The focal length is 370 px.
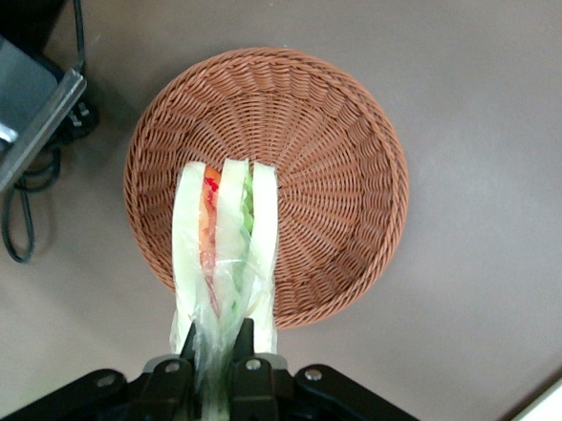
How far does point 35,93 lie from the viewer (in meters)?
0.36

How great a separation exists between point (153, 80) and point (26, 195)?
219mm

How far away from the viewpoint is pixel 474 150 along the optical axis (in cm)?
40.5

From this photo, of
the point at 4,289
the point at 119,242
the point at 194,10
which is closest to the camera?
the point at 194,10

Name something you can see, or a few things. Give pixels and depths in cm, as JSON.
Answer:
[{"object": "round reddish-brown basket", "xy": [334, 181], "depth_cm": 40.9}, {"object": "wrapped triangular sandwich", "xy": [225, 253], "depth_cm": 15.7}]

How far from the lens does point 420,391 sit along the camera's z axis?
0.48 meters

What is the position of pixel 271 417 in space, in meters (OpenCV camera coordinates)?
(-0.002, 0.048, 0.086)

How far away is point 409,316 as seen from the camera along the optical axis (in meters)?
0.46

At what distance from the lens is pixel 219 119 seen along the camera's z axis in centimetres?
40.5

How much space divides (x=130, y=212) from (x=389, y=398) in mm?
398

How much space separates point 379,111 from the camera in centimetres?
35.3

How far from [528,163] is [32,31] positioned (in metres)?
0.55

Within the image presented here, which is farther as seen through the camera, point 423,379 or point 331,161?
point 423,379

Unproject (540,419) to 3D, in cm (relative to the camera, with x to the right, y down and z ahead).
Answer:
(32.1, 25.9, 46.4)

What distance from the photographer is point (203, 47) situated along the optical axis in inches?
15.82

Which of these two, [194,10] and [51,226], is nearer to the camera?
[194,10]

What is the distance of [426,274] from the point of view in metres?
0.44

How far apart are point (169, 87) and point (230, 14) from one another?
10.9cm
